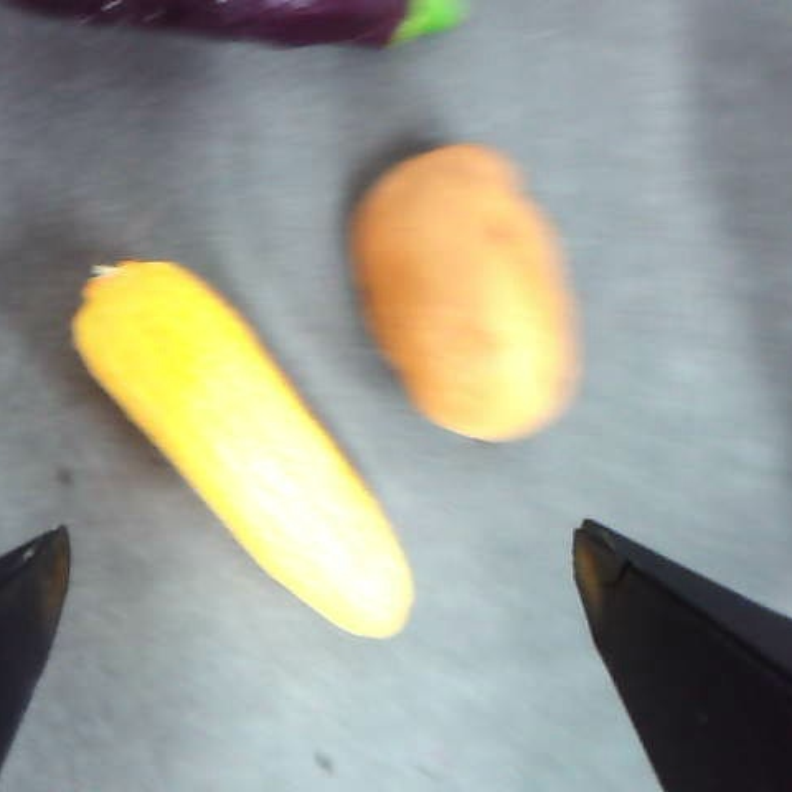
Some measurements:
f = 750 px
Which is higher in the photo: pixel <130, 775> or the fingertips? The fingertips.
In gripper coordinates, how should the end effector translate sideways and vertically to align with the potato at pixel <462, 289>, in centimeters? 4.0 cm to the right and 2.5 cm up.
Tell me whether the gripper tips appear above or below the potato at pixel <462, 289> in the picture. Below.
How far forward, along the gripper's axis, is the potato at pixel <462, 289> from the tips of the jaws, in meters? 0.101 m.
